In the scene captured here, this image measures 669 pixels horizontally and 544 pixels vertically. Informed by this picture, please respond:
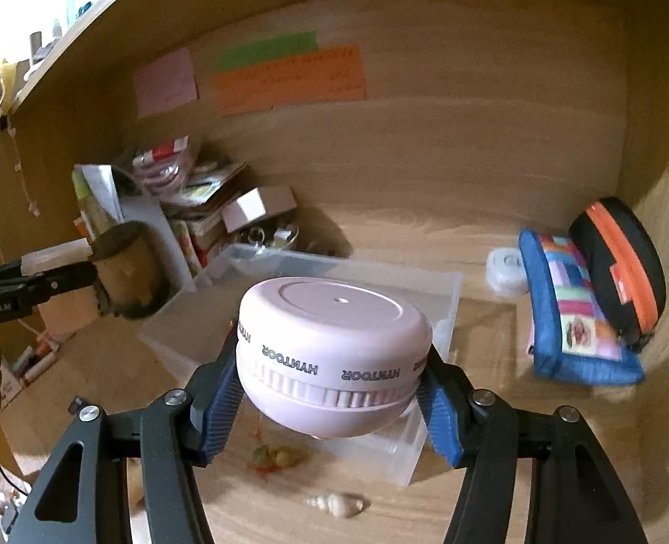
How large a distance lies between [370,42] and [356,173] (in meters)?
0.161

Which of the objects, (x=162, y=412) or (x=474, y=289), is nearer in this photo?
(x=162, y=412)

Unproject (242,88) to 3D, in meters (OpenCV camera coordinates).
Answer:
(-0.118, -0.236, 0.336)

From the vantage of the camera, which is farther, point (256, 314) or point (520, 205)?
point (520, 205)

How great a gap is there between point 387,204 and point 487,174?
130 millimetres

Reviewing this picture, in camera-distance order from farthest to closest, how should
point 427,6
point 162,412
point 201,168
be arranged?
point 201,168, point 427,6, point 162,412

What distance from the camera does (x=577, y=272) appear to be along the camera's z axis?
0.236 meters

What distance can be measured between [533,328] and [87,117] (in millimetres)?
720

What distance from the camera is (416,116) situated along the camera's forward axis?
0.299 meters

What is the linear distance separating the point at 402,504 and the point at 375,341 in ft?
0.608

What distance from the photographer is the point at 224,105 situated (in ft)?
1.173

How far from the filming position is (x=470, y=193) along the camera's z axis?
1.081 ft

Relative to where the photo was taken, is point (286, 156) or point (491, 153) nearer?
point (491, 153)

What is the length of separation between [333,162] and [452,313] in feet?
0.787

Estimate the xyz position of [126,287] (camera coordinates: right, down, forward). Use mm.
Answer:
(-271, 22, 338)

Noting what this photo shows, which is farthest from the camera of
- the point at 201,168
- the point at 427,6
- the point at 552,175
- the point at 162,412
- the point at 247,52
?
the point at 201,168

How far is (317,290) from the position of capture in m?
0.103

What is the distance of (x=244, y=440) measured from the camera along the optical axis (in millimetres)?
229

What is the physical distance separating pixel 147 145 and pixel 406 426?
55.5 cm

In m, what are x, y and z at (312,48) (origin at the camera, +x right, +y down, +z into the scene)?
(-0.024, -0.251, 0.282)

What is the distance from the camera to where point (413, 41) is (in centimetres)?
24.7

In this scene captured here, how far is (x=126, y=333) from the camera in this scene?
0.350 m

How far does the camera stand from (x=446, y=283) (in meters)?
0.259
